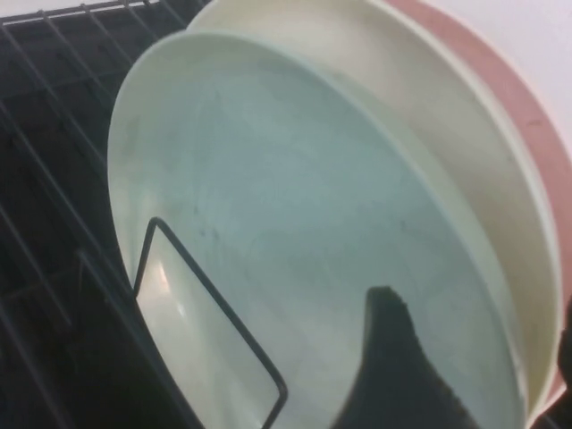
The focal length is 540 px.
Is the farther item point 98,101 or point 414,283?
point 98,101

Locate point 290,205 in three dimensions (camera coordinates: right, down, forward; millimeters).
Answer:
(4, -5, 170)

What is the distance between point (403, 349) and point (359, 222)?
0.07 meters

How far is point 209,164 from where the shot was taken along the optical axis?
0.634 feet

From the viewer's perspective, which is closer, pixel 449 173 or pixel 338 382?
pixel 449 173

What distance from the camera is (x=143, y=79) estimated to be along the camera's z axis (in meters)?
0.18

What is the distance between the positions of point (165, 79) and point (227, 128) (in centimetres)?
2.5

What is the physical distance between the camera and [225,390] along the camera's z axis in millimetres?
236

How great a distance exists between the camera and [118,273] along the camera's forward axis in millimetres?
265

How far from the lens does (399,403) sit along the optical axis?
0.230ft

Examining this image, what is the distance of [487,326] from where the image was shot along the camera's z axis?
0.12 meters

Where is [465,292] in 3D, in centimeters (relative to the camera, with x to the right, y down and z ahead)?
(4.3, 1.7, 12.7)

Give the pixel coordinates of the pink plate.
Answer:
(509, 89)

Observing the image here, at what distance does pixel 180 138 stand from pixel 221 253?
0.149 feet

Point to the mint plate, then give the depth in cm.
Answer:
(295, 232), 17.3 cm

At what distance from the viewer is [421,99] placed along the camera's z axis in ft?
0.43

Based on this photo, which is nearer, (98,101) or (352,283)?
(352,283)

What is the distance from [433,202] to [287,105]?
4.9 cm

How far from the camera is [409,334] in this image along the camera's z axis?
9.1 cm
